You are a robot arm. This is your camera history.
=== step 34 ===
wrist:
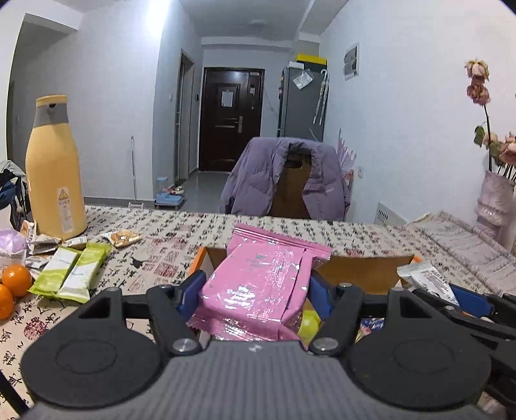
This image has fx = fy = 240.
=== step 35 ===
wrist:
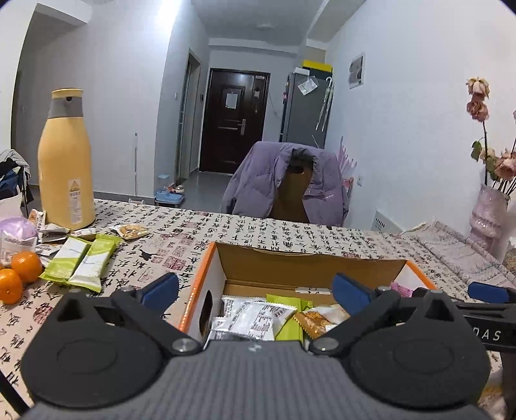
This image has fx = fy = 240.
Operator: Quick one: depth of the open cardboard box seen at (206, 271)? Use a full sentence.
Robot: The open cardboard box seen at (206, 271) sits 0.274 m from the camera.
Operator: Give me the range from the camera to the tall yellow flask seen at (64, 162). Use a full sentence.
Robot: The photo places the tall yellow flask seen at (64, 162) at a depth of 0.366 m.
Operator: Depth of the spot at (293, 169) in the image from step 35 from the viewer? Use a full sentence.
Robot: The camera is separated from the spot at (293, 169) in the image from step 35 by 1.166 m.
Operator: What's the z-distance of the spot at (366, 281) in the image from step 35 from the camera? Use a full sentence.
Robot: From where the picture was taken, the spot at (366, 281) in the image from step 35 is about 0.360 m away.
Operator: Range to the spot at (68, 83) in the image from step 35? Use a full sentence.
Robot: Seen from the camera, the spot at (68, 83) in the image from step 35 lies at a depth of 2.030 m.
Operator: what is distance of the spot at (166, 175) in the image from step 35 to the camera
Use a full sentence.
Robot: The spot at (166, 175) in the image from step 35 is at a depth of 2.898 m.
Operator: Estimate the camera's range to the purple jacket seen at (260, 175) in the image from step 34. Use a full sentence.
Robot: The camera is separated from the purple jacket seen at (260, 175) in the image from step 34 by 1.105 m.
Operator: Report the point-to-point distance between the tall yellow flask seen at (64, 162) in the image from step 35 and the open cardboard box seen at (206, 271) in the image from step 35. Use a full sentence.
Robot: As the crow flies, the tall yellow flask seen at (64, 162) in the image from step 35 to the open cardboard box seen at (206, 271) in the image from step 35 is 0.385 m.
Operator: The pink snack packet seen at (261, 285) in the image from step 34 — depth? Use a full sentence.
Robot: The pink snack packet seen at (261, 285) in the image from step 34 lies at roughly 0.129 m from the camera.
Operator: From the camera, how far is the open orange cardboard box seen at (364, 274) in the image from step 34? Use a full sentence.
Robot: The open orange cardboard box seen at (364, 274) in the image from step 34 is at a depth of 0.327 m.
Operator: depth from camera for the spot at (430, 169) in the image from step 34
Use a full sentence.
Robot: The distance from the camera to the spot at (430, 169) in the image from step 34 is 0.951 m.
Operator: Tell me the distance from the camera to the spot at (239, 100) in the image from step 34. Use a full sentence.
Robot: By my estimate, the spot at (239, 100) in the image from step 34 is 4.234 m from the camera.
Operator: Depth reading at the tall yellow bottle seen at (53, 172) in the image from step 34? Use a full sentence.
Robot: The distance between the lens and the tall yellow bottle seen at (53, 172) in the image from step 34 is 0.347 m.
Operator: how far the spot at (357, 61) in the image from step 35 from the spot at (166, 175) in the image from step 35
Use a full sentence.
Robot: Measured in 3D, the distance from the spot at (357, 61) in the image from step 35 to the spot at (166, 175) in the image from step 35 is 2.565 m.
